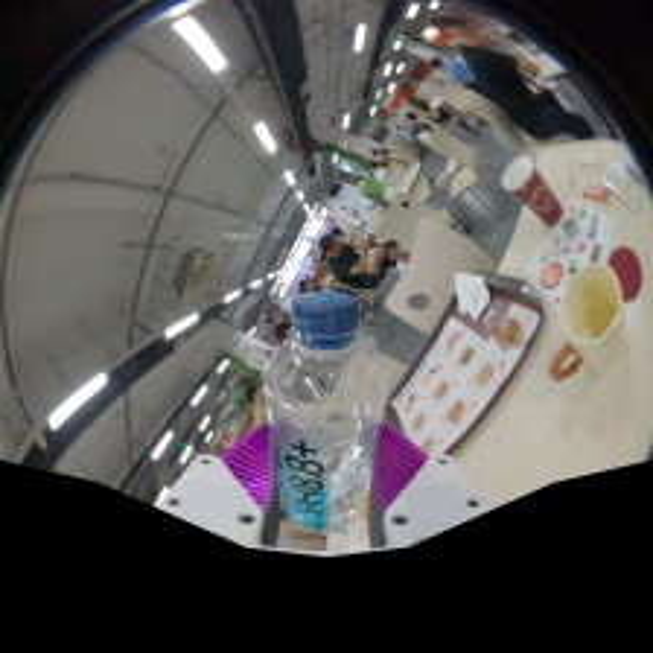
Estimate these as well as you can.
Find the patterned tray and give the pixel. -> 467,374
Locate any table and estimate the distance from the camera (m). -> 523,252, 0.4 meters
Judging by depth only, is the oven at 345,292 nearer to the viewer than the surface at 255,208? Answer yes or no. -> I don't see the oven anywhere in the frame.
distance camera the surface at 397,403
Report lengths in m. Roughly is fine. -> The depth is 0.6 meters.
